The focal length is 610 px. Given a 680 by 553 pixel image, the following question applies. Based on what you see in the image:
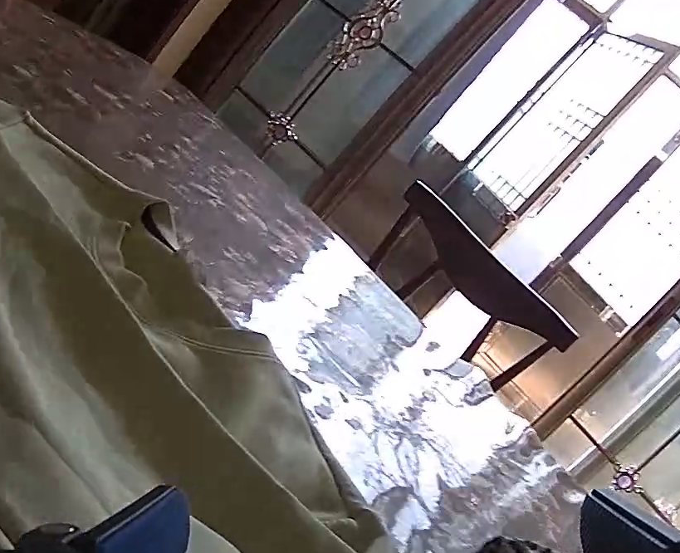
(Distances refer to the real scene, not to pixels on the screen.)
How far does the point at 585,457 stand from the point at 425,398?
201.0 cm

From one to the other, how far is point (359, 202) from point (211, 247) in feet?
7.411

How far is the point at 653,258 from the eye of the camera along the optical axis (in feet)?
7.441

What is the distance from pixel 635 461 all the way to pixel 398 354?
202.0 centimetres

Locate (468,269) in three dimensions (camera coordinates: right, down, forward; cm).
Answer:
(28.2, -1.8, 134.8)

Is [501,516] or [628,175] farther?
[628,175]

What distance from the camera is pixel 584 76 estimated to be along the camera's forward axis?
2.416m

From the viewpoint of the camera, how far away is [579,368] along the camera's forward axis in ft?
7.733

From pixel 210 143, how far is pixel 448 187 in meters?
1.999

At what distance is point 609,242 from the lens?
2.363 m

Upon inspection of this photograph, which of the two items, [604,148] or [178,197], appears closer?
[178,197]

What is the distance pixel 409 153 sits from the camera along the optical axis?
267.8 centimetres

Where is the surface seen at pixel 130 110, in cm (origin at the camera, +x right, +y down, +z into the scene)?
(-24.4, -19.6, 67.9)

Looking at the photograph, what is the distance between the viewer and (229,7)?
290.7 cm

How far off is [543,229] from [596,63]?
0.774m

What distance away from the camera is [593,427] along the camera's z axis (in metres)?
2.276

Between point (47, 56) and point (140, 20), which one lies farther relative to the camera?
point (140, 20)

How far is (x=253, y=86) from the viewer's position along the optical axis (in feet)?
9.797

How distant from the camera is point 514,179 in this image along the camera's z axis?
255.2 cm

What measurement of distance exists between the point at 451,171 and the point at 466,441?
2.227 m

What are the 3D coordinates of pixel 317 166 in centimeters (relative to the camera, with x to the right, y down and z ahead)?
(-10.6, -50.9, 283.7)
